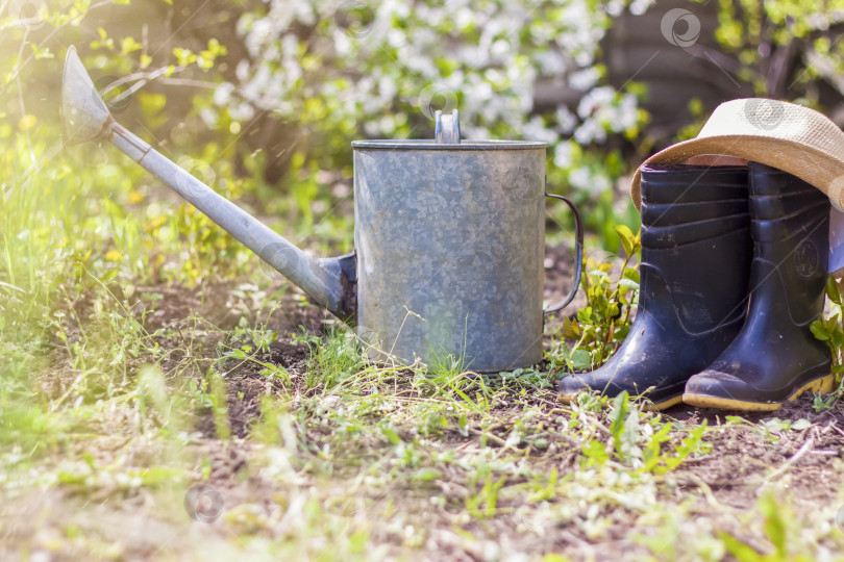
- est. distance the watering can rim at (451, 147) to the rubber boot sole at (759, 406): 43 centimeters
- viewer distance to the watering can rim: 126 centimeters
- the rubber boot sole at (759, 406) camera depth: 119 centimeters
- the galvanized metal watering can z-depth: 130 centimeters
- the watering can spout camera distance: 132 centimeters
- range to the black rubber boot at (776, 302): 122 centimeters
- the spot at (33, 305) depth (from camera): 139 centimeters
